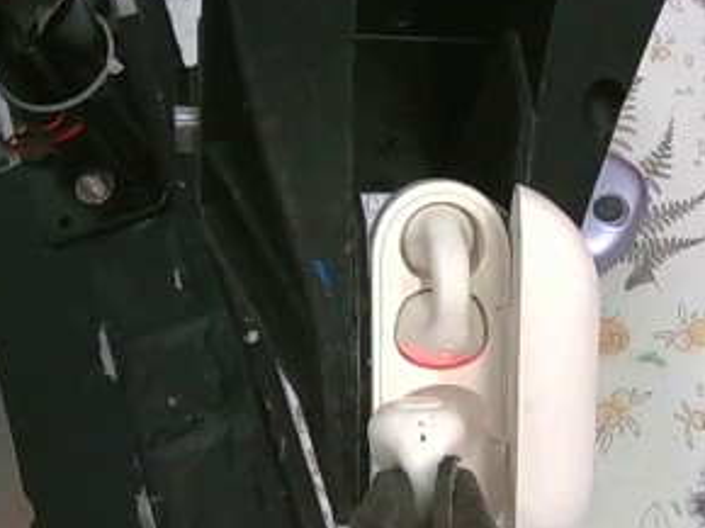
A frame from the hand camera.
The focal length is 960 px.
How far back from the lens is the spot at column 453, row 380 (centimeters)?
16.4 centimeters.
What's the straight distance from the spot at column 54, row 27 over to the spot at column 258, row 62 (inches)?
14.3 inches.
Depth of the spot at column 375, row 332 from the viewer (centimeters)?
16.4 centimeters.
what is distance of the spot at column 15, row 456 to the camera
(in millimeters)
469 millimeters.
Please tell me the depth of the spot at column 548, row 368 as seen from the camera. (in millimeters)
151 millimeters.
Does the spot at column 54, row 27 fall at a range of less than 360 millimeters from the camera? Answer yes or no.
No.
